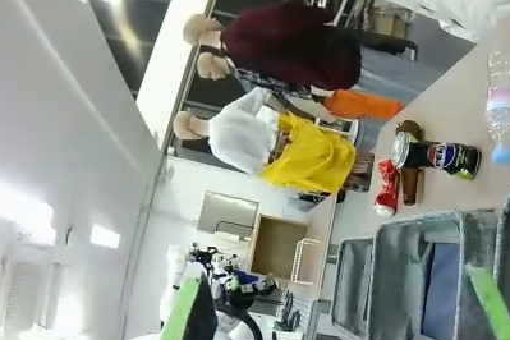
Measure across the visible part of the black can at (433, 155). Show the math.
Physical span ≈ 13.9 cm
Edges: (392, 149), (479, 163)
Span in pixels = √((479 - 392)² + (163 - 149)²) = 88 px
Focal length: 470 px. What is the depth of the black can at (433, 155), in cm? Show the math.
Depth = focal length · physical span / span in pixels = 470 · 13.9 / 88 = 74.2 cm
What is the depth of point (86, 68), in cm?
305.4
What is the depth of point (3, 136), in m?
2.101
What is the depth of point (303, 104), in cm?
286.9
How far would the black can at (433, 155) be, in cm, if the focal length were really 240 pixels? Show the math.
Depth = focal length · physical span / span in pixels = 240 · 13.9 / 88 = 37.9 cm
